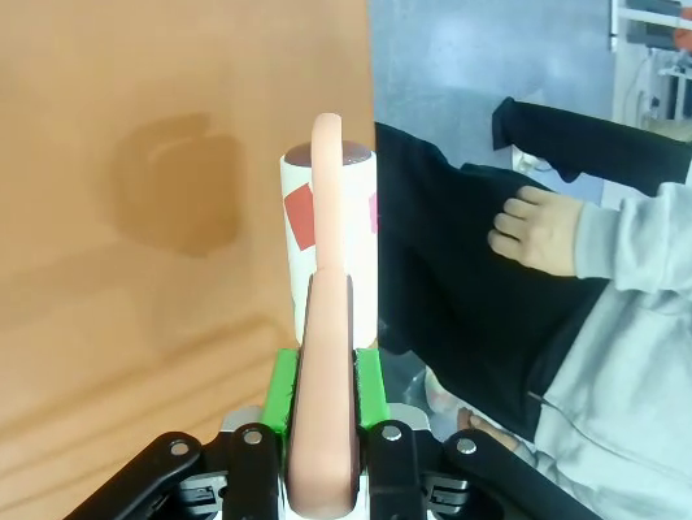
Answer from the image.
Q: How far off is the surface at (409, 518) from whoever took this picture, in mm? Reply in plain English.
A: From where the picture was taken, the surface at (409, 518) is about 78 mm away.
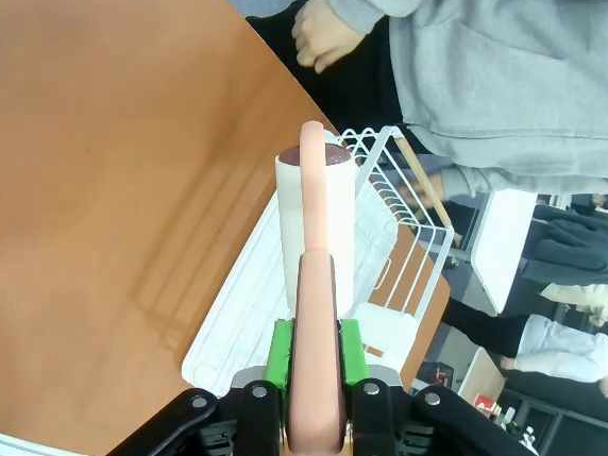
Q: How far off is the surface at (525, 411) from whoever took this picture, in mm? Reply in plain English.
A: From where the picture was taken, the surface at (525, 411) is about 3462 mm away.
